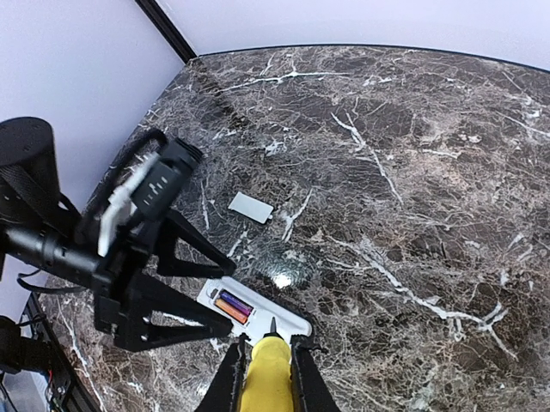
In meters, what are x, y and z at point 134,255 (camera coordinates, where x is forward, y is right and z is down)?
(0.197, -0.096, 0.035)

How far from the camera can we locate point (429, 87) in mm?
338

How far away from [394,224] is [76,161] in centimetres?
62.6

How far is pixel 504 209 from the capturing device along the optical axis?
0.765 feet

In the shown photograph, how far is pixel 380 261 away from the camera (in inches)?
10.64

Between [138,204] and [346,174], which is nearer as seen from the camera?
[138,204]

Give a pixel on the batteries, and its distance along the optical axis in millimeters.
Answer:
[233,305], 292 millimeters

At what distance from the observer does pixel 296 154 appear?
378 mm

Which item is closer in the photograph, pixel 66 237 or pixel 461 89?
pixel 66 237

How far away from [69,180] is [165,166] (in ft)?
1.748

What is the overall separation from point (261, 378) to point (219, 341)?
0.832 ft

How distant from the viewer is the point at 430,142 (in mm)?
303

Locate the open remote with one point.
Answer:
(275, 320)

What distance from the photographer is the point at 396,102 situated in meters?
0.350

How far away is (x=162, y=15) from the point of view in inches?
23.86

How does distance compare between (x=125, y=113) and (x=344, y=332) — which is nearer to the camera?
(x=344, y=332)

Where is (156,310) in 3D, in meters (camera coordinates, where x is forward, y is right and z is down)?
(0.179, -0.073, 0.069)

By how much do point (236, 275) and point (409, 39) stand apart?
455 mm

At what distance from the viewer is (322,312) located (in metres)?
0.270
